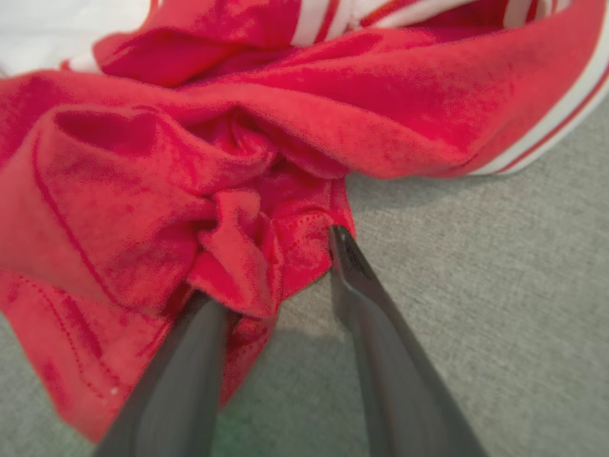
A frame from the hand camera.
Depth to the surface at (212, 247), please. Roughly is fine. Answer: 76 millimeters
Now find how far the surface at (0, 330) is from the surface at (58, 167). Roughly is fine. Answer: 71 millimeters
How much farther into the scene does the surface at (0, 330) lie than the surface at (129, 188)? Roughly is fine. Answer: 24 millimeters
Depth check: is the surface at (58, 167) in front of the surface at (249, 414) from the camera's point of view? (yes/no) Answer: yes
how about the surface at (379, 146), is it farther than 40 millimeters from the camera
(yes/no) Answer: yes
How far apart are the surface at (129, 188) and the surface at (212, 247) in real space, point to point? Roughly is fine. Answer: 24 millimeters
What's the distance from my viewpoint to the surface at (116, 233)? Roughly is fine. Answer: 66 millimeters
